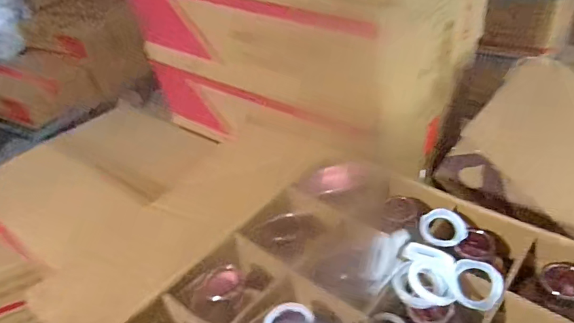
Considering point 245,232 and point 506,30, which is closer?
point 245,232

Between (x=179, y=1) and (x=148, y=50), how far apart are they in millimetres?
219

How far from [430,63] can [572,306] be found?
0.537m

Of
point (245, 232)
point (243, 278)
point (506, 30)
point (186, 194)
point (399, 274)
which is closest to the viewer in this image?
point (399, 274)

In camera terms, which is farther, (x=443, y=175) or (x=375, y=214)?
(x=443, y=175)

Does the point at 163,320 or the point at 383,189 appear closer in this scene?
the point at 163,320

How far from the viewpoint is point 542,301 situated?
1.655 ft

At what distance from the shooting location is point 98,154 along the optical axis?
1.262 m

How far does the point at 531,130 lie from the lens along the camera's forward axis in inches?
39.41

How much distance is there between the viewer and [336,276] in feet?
1.776

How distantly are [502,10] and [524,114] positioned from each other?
1.134 metres

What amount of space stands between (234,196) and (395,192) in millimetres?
340

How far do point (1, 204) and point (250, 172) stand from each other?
2.339 feet

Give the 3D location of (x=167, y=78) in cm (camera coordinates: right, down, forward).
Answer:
(-30.0, -20.9, 118.0)

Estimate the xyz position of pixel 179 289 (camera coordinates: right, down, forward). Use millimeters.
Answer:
(-135, 164, 561)

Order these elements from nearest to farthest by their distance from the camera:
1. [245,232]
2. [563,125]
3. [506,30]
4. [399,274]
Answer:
[399,274]
[245,232]
[563,125]
[506,30]

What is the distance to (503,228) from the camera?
56.4cm

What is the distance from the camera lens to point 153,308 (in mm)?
547

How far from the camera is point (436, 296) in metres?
0.472

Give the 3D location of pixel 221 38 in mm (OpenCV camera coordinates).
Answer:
(-131, -250, 942)

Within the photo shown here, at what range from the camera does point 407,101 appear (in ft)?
2.788

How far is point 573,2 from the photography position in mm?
1753

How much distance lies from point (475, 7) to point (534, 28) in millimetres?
1148
